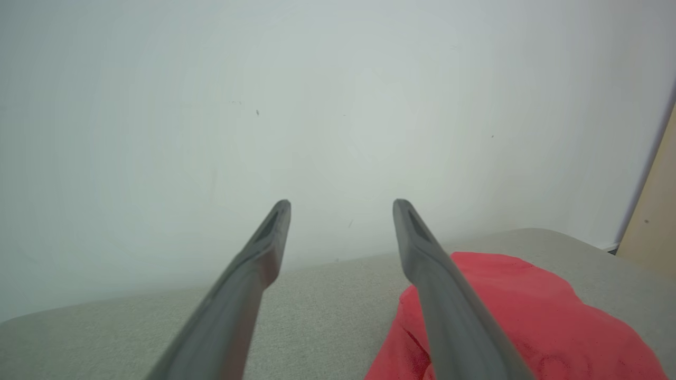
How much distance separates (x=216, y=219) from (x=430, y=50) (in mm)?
567

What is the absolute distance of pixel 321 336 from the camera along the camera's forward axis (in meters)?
0.29

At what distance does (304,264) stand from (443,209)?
1.281ft

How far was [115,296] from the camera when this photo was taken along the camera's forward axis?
1.580ft

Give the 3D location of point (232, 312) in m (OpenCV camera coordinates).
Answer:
(-0.027, 0.028, 0.064)

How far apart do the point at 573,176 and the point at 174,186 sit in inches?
44.79

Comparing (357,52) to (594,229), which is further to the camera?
(594,229)

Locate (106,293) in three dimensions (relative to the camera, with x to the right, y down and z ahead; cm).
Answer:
(-45.1, 17.9, 47.5)

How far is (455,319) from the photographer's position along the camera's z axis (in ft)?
0.21

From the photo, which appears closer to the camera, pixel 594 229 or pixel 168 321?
pixel 168 321

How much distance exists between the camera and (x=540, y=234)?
1.980ft

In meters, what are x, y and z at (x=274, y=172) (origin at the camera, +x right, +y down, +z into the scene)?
(-0.129, -0.059, 0.514)

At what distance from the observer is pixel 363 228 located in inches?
24.50

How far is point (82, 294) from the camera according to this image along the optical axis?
18.16 inches

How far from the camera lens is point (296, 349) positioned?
10.91 inches

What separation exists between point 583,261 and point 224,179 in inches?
27.87

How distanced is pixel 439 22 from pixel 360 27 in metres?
0.18

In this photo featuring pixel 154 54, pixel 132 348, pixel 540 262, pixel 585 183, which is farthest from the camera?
pixel 585 183

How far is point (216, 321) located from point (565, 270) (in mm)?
582

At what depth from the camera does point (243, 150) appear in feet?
1.59

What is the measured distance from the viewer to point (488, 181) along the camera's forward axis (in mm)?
710

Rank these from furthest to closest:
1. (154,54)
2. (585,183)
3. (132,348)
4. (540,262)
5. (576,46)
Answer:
(585,183) → (576,46) → (540,262) → (154,54) → (132,348)

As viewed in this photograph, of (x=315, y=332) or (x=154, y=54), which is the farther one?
(x=154, y=54)
